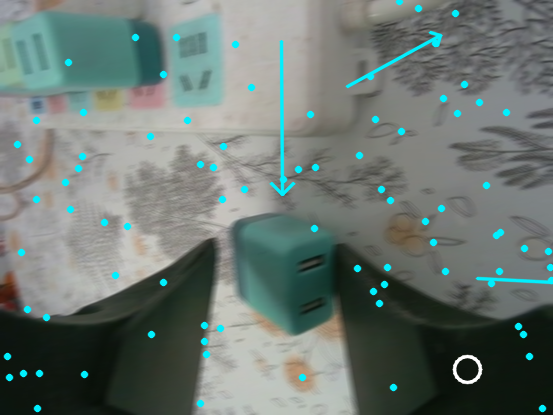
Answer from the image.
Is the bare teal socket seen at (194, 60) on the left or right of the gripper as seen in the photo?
Left

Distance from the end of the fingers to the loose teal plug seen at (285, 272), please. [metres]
Approximately 0.026 m

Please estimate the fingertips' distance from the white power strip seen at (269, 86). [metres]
Approximately 0.068 m

